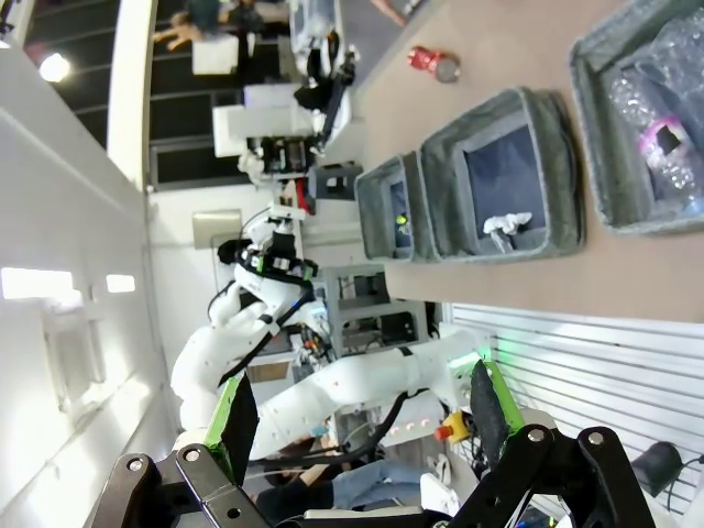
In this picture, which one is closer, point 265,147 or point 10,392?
point 10,392

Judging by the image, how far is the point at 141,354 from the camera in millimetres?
4243

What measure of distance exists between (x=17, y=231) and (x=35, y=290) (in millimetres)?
391

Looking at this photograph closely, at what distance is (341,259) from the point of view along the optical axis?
368.9cm

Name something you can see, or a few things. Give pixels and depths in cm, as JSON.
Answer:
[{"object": "red can", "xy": [430, 62], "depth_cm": 67.9}]

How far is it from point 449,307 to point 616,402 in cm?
58.0

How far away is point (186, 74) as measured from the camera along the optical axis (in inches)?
201.19

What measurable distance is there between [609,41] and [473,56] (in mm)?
343

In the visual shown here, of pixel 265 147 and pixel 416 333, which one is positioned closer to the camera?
pixel 416 333

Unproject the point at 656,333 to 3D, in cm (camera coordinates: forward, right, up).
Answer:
(48.6, 47.2, -9.2)

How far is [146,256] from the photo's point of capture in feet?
17.46

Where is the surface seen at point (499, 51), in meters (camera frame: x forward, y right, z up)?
(0.548, 0.243, 0.359)

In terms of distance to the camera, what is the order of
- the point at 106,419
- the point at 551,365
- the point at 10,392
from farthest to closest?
the point at 106,419, the point at 10,392, the point at 551,365

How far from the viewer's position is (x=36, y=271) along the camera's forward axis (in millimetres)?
2017

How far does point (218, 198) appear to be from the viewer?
18.566 ft

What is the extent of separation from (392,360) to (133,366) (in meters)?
3.86

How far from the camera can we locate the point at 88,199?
3152 mm

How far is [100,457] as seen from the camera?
2.28 metres
